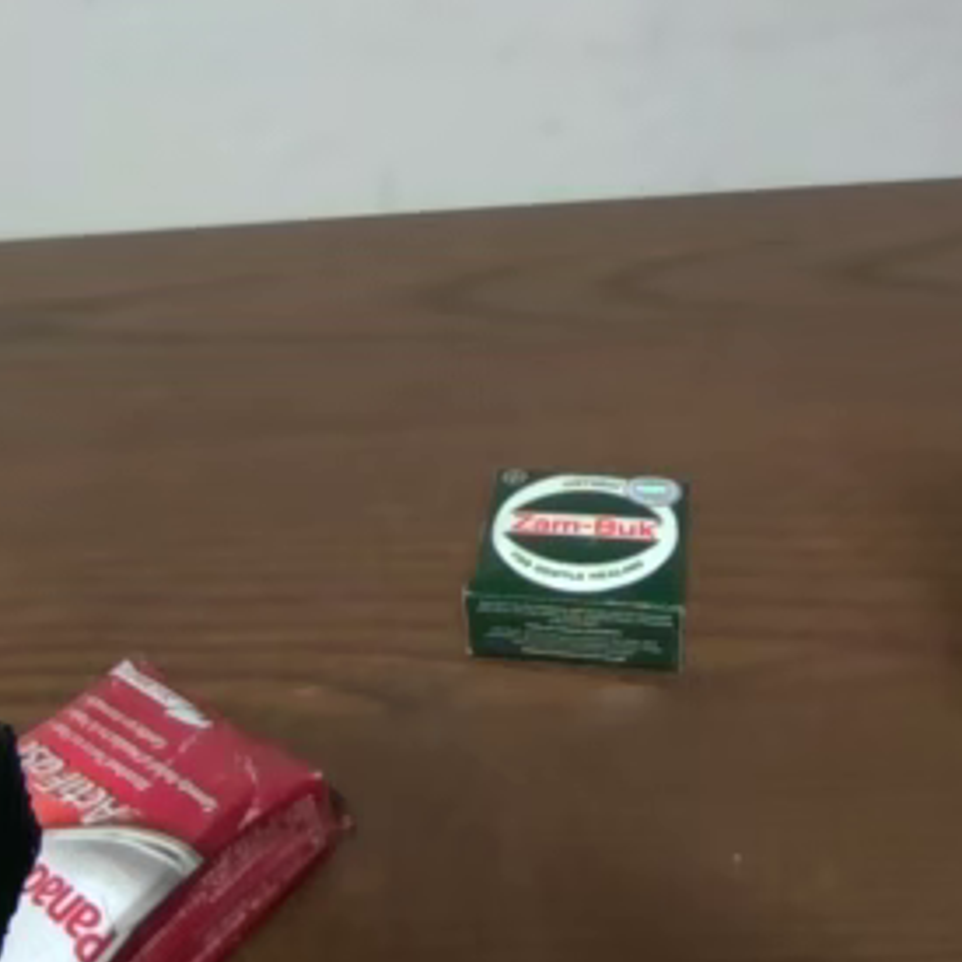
The breadth of the small green Zam-Buk box is about 0.059 m.
Between the red ActiFast packet and the small green Zam-Buk box, the more distant from the lens is the small green Zam-Buk box.
